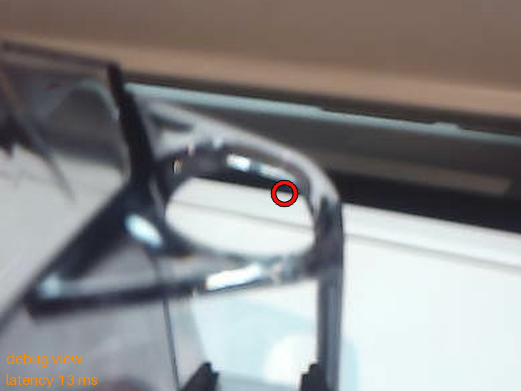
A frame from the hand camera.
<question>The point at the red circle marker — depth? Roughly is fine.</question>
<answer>0.23 metres.</answer>
